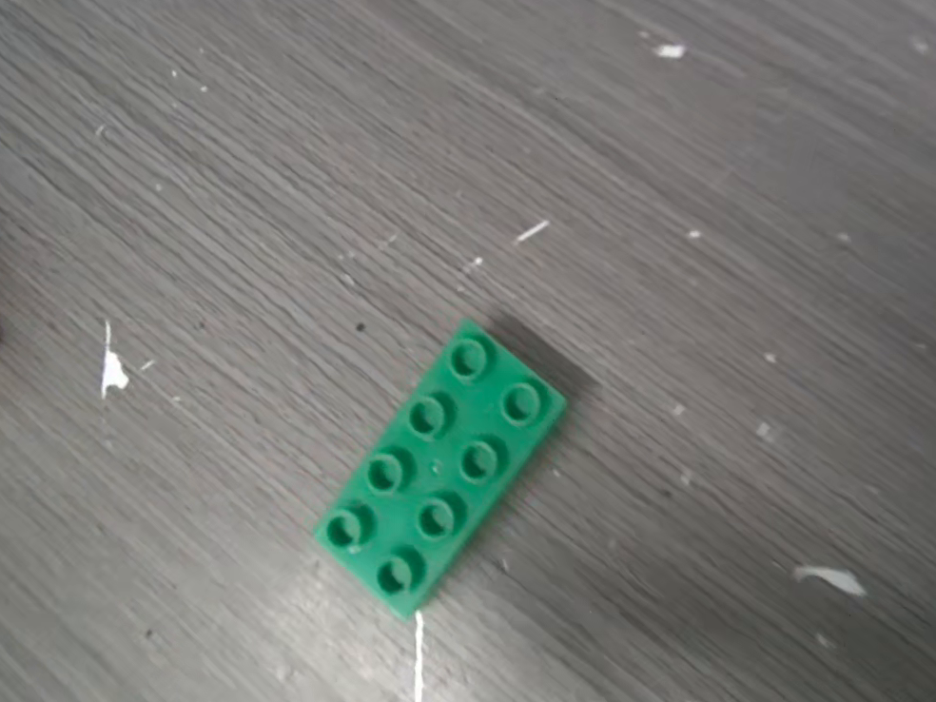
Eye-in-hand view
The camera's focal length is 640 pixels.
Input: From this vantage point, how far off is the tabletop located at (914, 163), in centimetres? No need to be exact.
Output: 16 cm
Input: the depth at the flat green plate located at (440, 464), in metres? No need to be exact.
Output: 0.15 m
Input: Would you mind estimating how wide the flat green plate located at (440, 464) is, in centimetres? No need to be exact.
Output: 3 cm
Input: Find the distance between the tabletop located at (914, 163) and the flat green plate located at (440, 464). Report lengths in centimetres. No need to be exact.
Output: 13 cm
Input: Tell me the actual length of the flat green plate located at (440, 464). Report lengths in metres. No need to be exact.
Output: 0.06 m
